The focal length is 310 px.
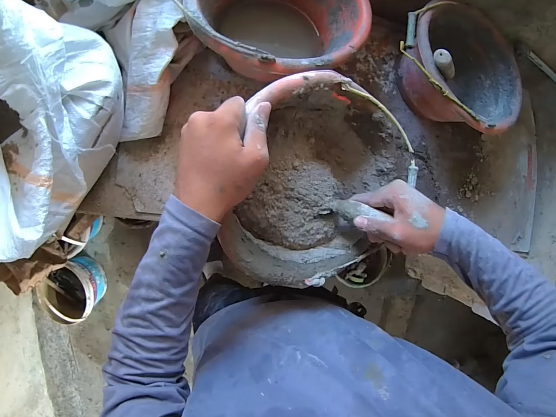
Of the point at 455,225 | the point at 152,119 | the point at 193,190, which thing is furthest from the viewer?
the point at 152,119

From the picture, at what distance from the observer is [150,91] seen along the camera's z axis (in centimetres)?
45.5

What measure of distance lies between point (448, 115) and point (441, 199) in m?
0.21

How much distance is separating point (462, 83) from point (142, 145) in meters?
0.73

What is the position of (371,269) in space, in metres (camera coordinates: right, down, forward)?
(0.421, 0.271, 1.321)

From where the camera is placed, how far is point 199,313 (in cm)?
66.0

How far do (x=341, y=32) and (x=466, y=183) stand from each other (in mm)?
475

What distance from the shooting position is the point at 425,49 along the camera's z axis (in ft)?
1.43

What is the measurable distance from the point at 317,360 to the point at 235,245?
6.73 inches

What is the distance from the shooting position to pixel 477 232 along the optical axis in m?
0.32

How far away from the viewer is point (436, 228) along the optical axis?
13.43 inches

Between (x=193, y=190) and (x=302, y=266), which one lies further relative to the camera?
(x=302, y=266)

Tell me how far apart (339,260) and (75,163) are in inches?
15.74

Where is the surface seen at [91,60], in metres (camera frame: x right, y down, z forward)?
(-0.260, -0.215, 0.341)

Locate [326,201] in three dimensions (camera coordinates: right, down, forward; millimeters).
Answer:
(71, -11, 445)

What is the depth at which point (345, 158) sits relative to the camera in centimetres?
50.5

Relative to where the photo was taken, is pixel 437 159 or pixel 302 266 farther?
pixel 437 159

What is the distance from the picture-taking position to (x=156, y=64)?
435 millimetres

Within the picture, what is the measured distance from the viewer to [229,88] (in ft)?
1.88

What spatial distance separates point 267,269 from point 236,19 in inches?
18.13

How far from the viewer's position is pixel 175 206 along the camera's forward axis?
11.93 inches

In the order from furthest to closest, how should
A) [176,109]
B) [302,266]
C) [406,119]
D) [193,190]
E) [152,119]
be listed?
[406,119]
[176,109]
[152,119]
[302,266]
[193,190]

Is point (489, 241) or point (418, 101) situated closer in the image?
point (489, 241)
